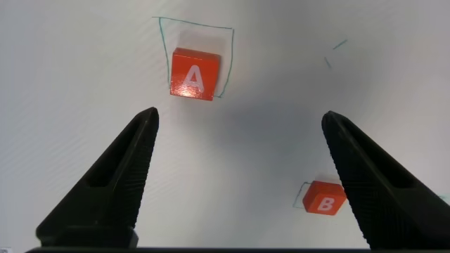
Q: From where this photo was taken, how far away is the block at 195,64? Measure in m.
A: 0.145 m.
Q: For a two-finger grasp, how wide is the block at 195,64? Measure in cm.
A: 3.0 cm.
